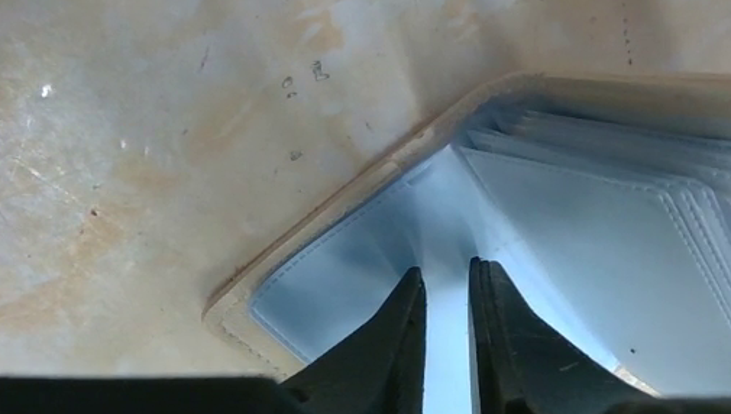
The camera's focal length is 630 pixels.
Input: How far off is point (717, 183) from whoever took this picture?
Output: Close to 10.2 cm.
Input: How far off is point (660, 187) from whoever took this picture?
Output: Close to 10.9 cm.
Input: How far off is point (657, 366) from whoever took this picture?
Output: Close to 16.2 cm.
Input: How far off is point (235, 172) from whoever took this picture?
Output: Close to 13.7 cm.
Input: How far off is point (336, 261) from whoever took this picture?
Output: Close to 15.1 cm.
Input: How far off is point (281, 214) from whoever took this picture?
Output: Close to 14.4 cm.
